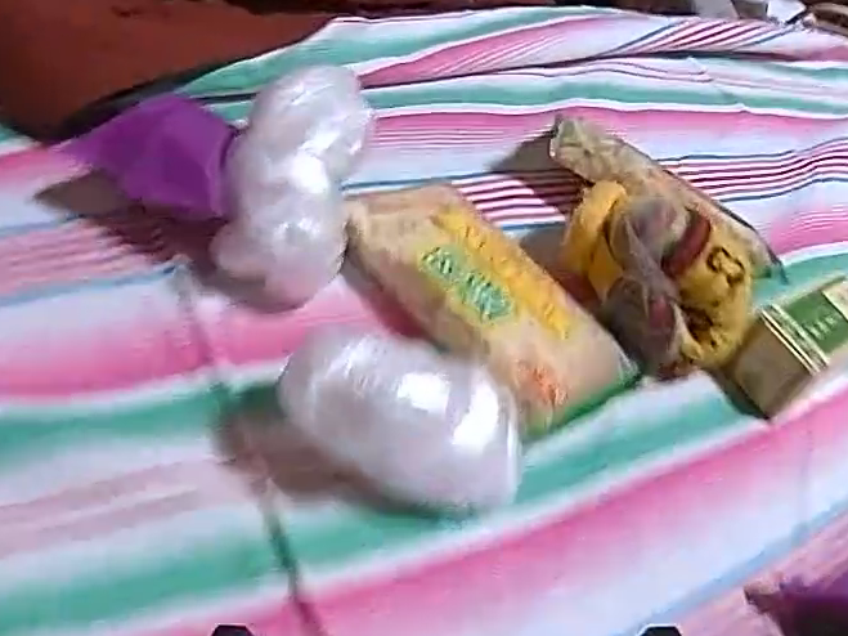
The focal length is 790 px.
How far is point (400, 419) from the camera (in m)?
0.179
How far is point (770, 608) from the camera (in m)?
0.221
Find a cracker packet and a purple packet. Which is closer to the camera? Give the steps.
Cracker packet: pixel (430, 249), depth ≈ 23.7 cm
Purple packet: pixel (165, 149), depth ≈ 21.4 cm
Depths: 21.4 < 23.7
Closer to the camera: purple packet
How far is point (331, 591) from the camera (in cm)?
18.4
